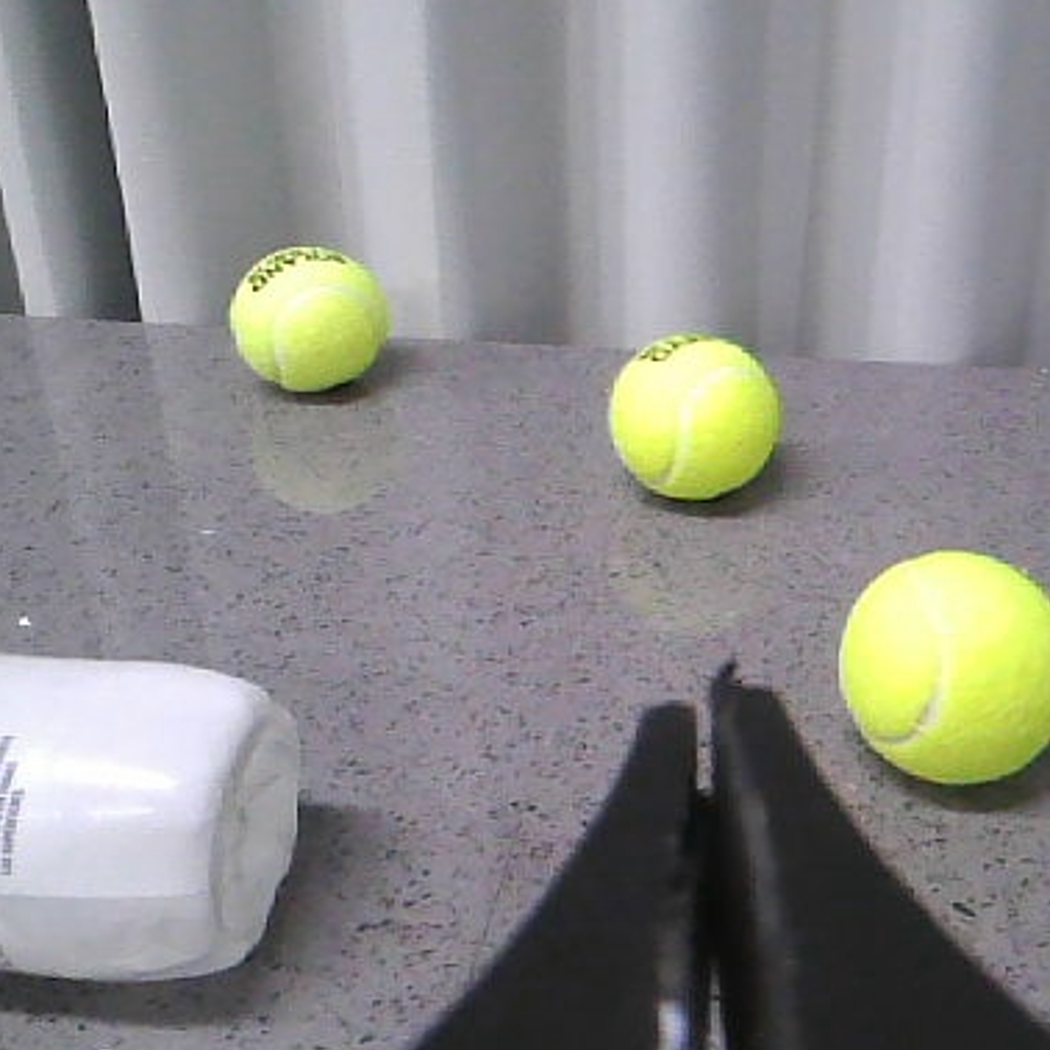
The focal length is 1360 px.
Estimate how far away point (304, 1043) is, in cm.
32.2
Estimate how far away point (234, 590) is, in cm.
49.0
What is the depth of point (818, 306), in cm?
71.4
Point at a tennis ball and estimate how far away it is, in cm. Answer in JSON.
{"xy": [954, 648], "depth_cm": 37.4}
